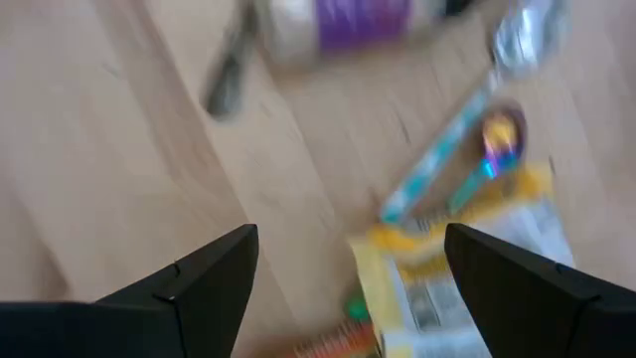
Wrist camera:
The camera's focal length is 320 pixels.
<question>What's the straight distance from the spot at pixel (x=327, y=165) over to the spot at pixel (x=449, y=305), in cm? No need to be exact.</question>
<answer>Roughly 9 cm in a straight line.</answer>
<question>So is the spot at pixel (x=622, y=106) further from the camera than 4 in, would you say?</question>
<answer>yep</answer>
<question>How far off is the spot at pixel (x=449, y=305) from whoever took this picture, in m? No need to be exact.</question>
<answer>0.14 m or so.</answer>
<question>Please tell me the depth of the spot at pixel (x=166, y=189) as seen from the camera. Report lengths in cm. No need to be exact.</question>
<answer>Looks like 16 cm.</answer>
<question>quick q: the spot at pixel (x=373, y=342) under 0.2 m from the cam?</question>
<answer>yep</answer>
